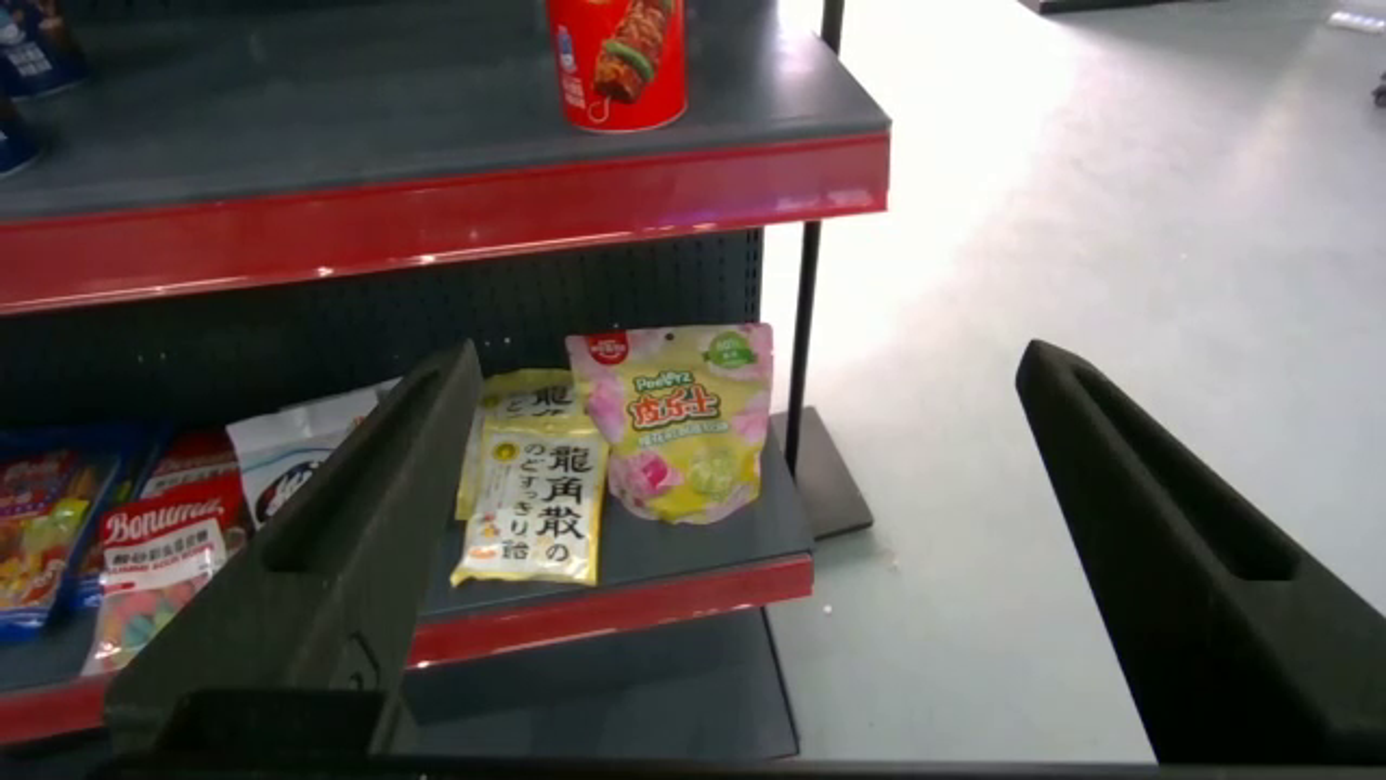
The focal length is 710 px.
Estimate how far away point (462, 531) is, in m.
0.698
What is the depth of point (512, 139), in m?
0.357
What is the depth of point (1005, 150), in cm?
238.9
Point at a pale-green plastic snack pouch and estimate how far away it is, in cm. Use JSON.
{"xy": [676, 423], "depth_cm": 64.3}
